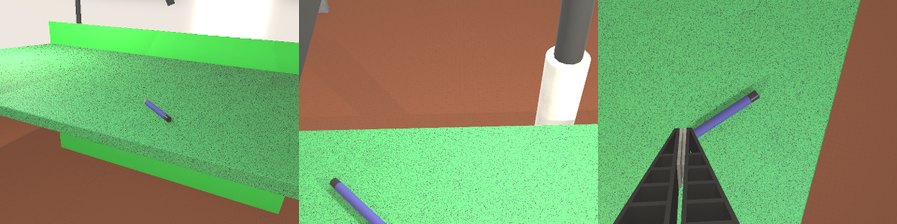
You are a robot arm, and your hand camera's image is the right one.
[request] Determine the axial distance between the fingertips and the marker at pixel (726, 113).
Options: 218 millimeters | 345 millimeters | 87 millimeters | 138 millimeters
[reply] 218 millimeters
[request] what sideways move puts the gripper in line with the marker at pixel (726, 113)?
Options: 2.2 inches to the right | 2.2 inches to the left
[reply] 2.2 inches to the right
